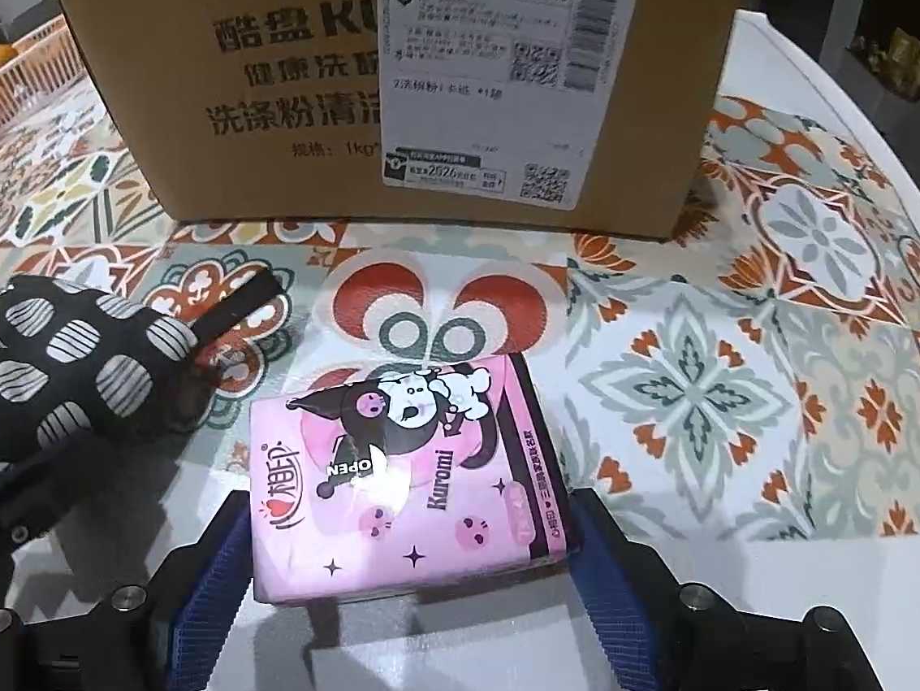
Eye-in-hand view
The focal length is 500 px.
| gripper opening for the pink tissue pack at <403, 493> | 6.6 cm |
